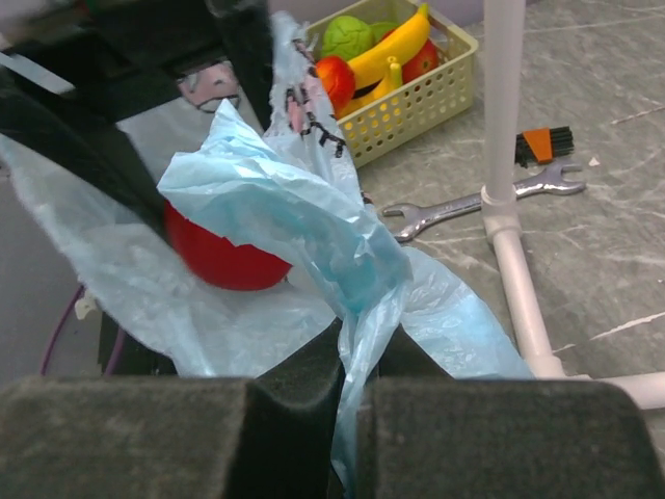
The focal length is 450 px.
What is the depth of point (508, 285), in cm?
40.6
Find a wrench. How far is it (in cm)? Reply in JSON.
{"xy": [547, 182], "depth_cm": 48.1}
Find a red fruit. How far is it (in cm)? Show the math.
Pixel: (333, 68)
Edges: (326, 57), (349, 101)
Span in the image = sqrt((349 - 326)^2 + (101 - 57)^2) = 50 px
True span: about 5.5 cm
Distance from the camera = focal length * true span / span in the image = 450 * 5.5 / 50 = 49.5 cm
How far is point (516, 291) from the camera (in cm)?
39.8
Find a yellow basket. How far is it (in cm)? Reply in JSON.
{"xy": [433, 98], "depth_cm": 52.6}
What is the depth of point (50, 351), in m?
0.483
